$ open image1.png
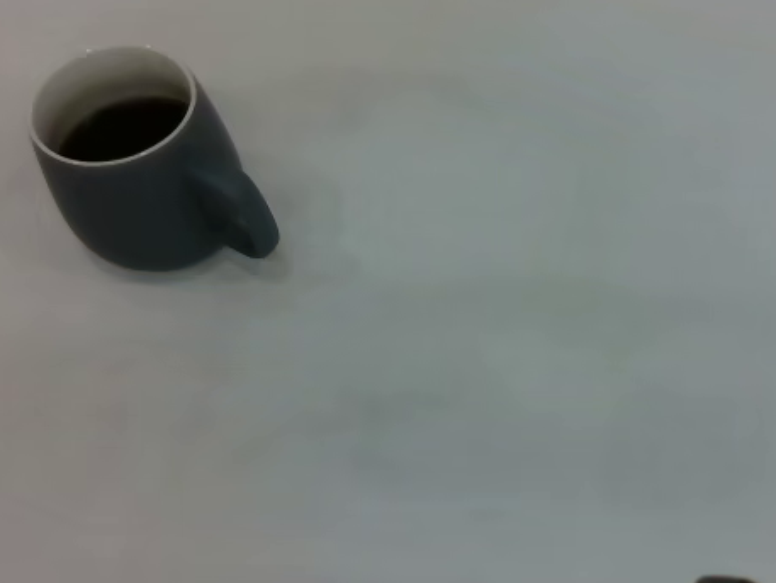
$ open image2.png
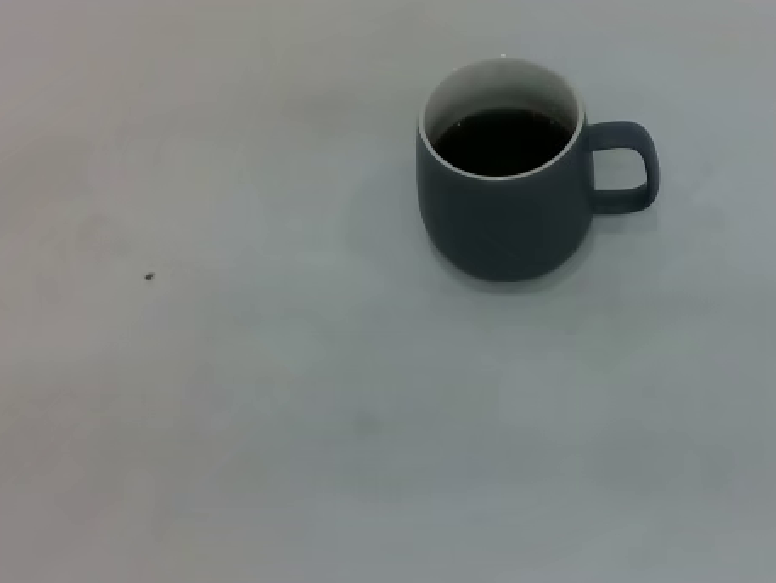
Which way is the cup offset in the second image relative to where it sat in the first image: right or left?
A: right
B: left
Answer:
A
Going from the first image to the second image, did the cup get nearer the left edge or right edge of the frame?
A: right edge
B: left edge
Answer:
A
